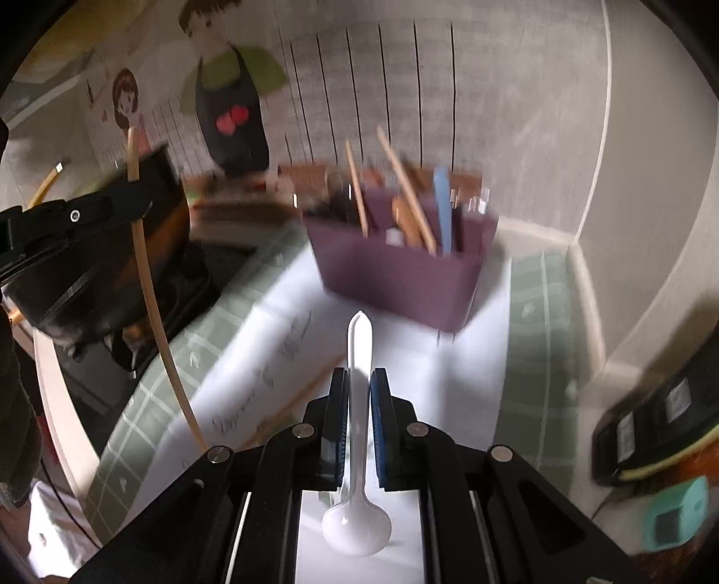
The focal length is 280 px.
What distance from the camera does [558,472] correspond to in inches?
6.22

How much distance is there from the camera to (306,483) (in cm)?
6.7

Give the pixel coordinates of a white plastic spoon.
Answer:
(358, 355)

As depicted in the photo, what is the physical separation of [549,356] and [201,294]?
1.521 feet

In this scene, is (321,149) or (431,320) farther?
(321,149)

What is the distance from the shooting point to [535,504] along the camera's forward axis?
4.6 cm

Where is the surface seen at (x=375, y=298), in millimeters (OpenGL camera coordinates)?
(18, 7, -302)

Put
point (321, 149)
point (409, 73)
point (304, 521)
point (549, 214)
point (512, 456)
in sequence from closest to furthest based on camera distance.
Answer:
point (512, 456) → point (304, 521) → point (409, 73) → point (549, 214) → point (321, 149)

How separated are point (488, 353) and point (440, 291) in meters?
0.09

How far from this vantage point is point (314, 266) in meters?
0.38

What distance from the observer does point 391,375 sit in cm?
26.0

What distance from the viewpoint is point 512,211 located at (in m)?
0.31

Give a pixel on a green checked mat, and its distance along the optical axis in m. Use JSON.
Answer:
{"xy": [535, 360], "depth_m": 0.241}

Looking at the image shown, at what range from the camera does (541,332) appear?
9.99 inches

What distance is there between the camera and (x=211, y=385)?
26.9 cm

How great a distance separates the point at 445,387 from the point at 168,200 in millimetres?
356

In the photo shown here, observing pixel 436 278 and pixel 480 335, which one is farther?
pixel 480 335

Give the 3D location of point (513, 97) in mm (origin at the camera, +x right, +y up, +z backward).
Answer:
(170, 229, -204)

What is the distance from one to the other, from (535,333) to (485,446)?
0.452 ft
